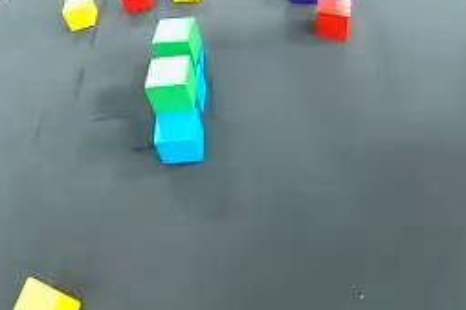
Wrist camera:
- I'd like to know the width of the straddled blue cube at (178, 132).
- 1.4 inches.
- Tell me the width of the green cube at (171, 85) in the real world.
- 1.3 inches.
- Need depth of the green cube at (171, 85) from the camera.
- 9.8 inches.
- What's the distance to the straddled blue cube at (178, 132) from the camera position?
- 10.5 inches.
